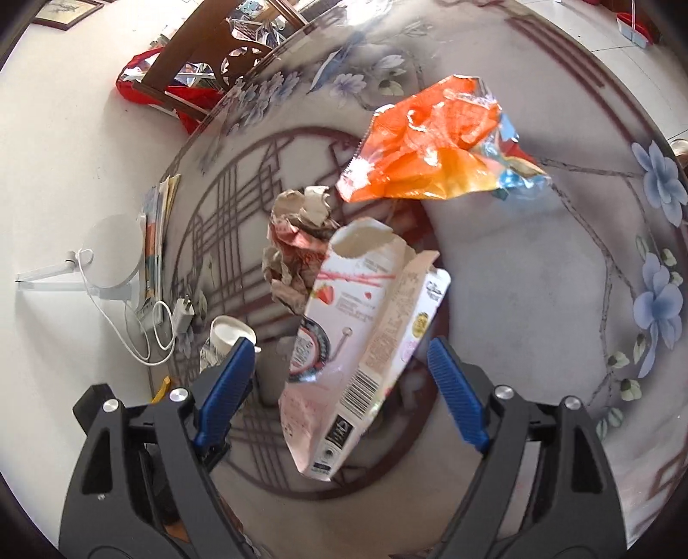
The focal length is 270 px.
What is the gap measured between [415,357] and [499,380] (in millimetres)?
59

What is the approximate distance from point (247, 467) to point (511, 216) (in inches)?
14.29

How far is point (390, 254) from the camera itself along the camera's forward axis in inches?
6.09

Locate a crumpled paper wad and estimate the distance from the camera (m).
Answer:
(297, 254), 0.177 m

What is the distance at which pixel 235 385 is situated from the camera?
0.091 m

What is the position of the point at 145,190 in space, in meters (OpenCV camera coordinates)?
(-0.600, -0.242, 0.619)

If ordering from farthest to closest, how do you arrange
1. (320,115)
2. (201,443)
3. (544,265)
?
(320,115), (544,265), (201,443)

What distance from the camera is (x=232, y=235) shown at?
11.70 inches

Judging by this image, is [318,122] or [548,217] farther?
[318,122]

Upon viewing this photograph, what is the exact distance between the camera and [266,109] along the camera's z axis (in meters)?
0.312

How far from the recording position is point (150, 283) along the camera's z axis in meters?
0.409

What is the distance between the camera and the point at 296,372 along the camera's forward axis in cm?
16.1

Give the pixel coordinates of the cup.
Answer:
[227, 338]

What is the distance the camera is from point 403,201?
18.2 cm

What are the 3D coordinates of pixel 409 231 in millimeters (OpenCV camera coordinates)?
(46, -26, 177)

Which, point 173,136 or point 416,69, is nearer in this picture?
point 416,69

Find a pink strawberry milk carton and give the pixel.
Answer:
(361, 336)

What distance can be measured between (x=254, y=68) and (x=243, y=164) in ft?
0.850

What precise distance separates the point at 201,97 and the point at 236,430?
971 mm

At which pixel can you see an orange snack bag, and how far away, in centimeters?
[430, 145], 12.4 centimeters

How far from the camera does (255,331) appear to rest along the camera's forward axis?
9.84 inches
